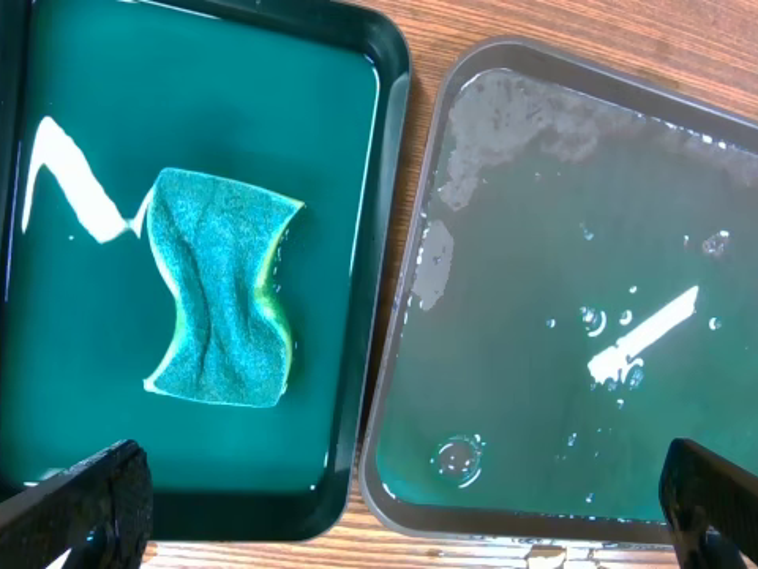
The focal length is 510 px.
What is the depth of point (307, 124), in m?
0.276
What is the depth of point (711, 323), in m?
0.360
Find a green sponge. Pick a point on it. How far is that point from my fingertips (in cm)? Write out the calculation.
Where the fingertips would meet: at (401, 467), depth ≈ 9.5 cm
Green sponge: at (218, 220), depth ≈ 24.3 cm
Ahead = object depth − fingertip depth = 24.3 − 9.5 = 14.8 cm
Right of the fingertips ≈ -8.8 cm
Down from the fingertips ≈ -6.5 cm
Distance = √(ahead² + right² + down²) = √(14.8² + (-8.8)² + (-6.5)²) = 18.4 cm
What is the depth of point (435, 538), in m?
0.319
